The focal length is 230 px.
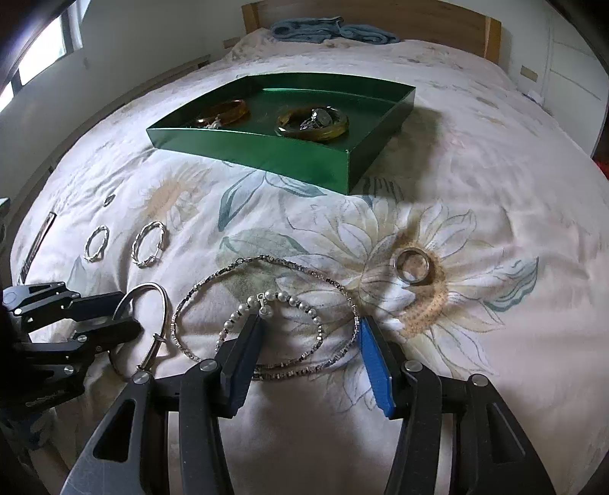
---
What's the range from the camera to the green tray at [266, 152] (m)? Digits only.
0.158
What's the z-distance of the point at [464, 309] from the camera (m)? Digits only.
0.096
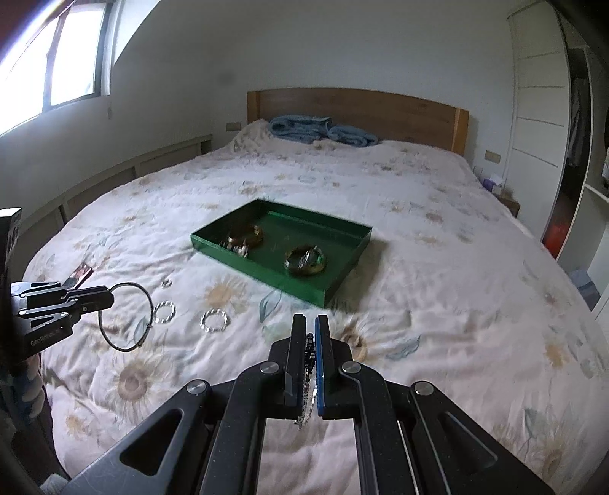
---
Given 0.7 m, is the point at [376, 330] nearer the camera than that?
yes
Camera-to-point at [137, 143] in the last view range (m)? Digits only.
1.183
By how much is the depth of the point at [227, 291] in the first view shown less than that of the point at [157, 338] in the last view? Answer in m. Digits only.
0.146
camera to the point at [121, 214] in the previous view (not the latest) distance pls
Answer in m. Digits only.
0.172
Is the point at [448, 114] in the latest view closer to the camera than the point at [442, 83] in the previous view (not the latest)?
no
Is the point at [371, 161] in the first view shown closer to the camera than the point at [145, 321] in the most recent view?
yes
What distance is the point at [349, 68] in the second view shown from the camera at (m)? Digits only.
1.370
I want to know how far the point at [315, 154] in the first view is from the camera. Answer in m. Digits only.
0.138
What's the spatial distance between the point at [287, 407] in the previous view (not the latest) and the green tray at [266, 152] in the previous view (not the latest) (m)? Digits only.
0.160
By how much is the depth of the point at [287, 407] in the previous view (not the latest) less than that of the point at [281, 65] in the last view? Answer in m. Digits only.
1.375
